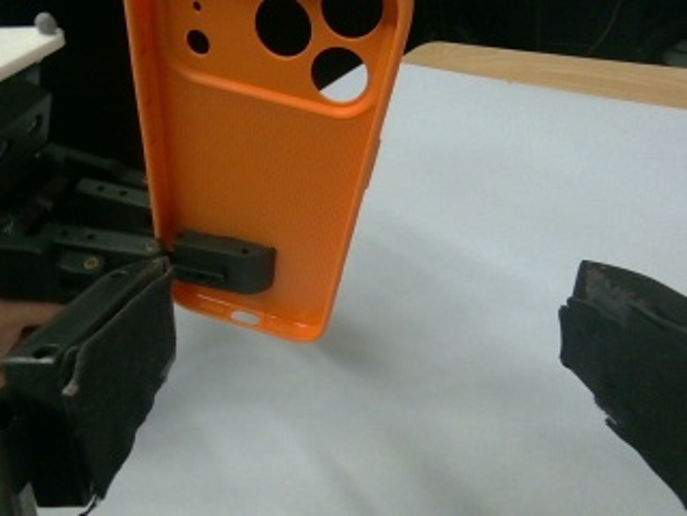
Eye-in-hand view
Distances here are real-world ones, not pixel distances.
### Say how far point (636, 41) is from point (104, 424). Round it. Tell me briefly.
About 68 inches apart.

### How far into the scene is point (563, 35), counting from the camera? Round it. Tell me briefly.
Maybe 57 inches.

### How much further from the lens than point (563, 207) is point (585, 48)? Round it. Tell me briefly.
44 inches more distance.

